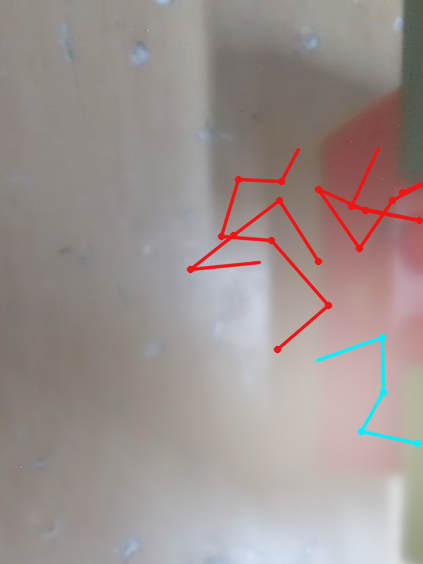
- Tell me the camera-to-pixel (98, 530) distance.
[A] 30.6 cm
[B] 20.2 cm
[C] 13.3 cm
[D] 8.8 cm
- [D] 8.8 cm
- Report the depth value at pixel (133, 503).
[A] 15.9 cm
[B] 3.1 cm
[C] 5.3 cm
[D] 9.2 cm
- [D] 9.2 cm
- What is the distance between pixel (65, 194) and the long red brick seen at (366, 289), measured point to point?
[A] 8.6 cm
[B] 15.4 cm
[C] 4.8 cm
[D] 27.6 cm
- [C] 4.8 cm
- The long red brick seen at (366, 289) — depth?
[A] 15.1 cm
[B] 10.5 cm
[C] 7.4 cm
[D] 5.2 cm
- [B] 10.5 cm
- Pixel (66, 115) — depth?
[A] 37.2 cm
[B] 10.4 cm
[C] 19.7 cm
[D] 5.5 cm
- [B] 10.4 cm
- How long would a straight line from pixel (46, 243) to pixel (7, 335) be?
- 1.5 cm
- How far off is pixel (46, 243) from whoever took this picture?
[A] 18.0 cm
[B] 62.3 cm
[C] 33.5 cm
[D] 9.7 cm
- [D] 9.7 cm
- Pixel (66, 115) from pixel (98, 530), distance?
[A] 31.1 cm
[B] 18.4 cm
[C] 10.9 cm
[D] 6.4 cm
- [D] 6.4 cm
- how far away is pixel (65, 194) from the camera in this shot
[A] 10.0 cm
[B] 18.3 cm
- [A] 10.0 cm
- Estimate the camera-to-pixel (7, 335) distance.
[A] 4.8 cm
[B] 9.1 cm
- [B] 9.1 cm
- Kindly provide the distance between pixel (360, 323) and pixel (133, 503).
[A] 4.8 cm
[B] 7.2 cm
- [A] 4.8 cm
